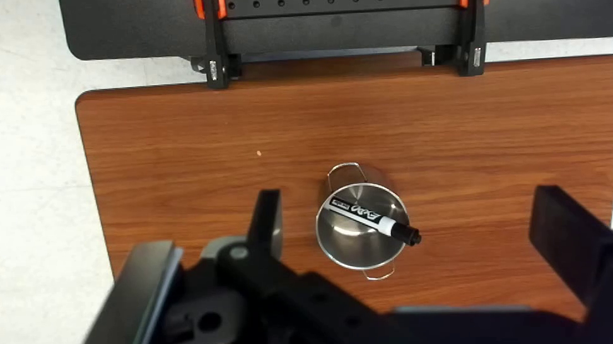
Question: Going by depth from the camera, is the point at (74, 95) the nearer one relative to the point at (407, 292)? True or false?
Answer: false

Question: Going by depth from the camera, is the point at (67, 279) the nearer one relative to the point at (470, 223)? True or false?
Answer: false

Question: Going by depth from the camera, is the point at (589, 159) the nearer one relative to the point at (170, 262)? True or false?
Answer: false

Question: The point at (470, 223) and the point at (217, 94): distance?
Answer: 0.325 meters

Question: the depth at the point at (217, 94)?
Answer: 0.503 meters

